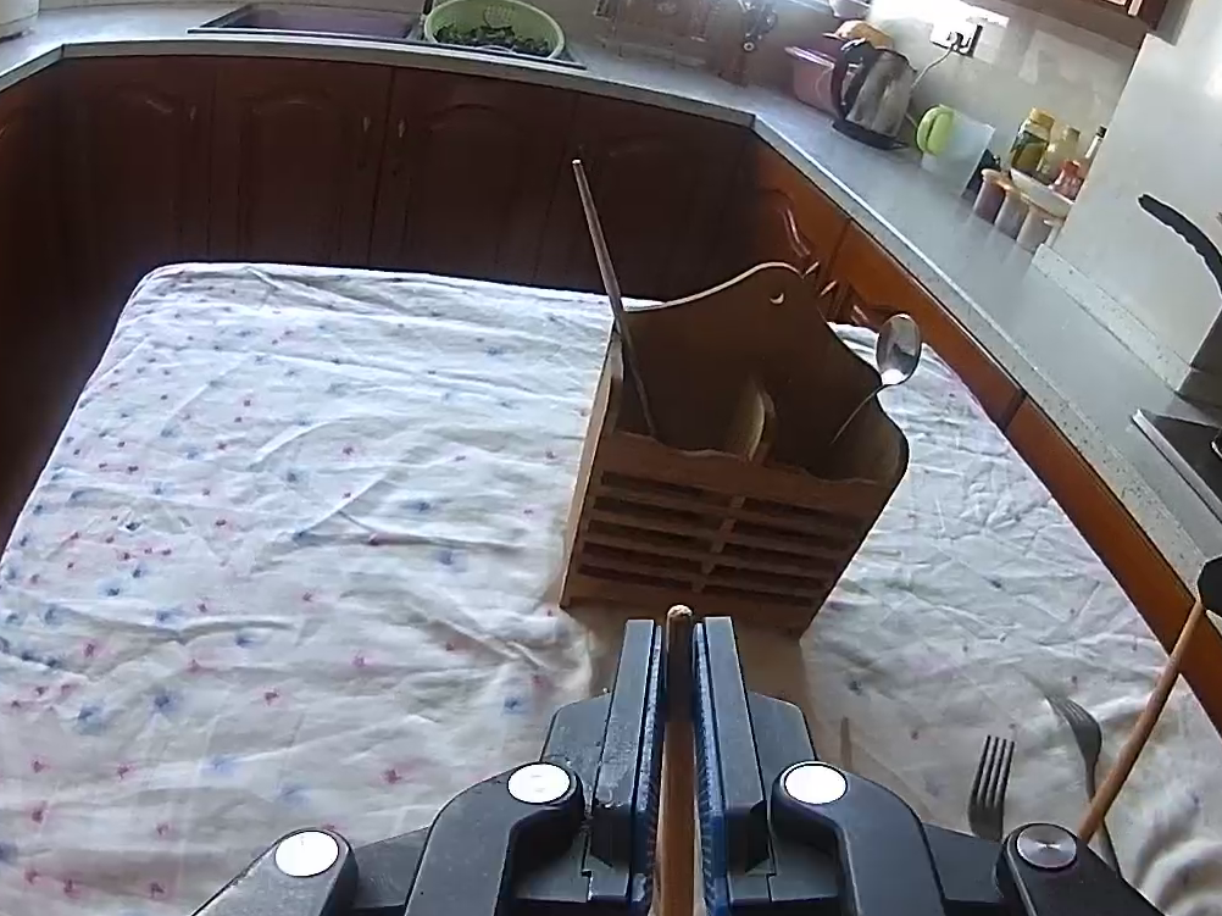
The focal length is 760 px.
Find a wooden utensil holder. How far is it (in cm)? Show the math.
Location: (732, 489)
Opposite edges: (588, 425), (906, 463)
Apparent size = √((906 - 588)² + (463 - 425)²) = 320 px
Real size ≈ 15.2 cm
Depth = focal length · real size / apparent size = 760 · 15.2 / 320 = 36.1 cm
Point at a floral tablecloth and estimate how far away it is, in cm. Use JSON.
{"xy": [279, 528], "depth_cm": 36.9}
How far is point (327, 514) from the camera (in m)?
0.388
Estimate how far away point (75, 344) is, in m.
1.295
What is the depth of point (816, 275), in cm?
118.7
